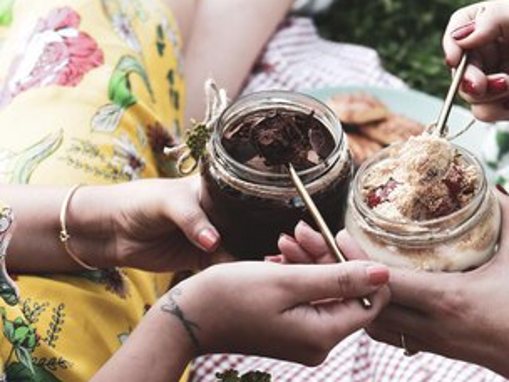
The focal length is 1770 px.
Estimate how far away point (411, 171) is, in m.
0.95
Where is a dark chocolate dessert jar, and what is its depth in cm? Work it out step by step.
Position in the image: (265, 173)
Endpoints: (223, 242), (318, 99)
Apparent size = sqrt((318 - 223)^2 + (242 - 99)^2) = 172 px
Actual size: about 9.5 cm
Distance = focal length * actual size / apparent size = 1770 * 9.5 / 172 = 97.8 cm
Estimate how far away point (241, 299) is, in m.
0.97
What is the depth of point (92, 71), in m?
1.23
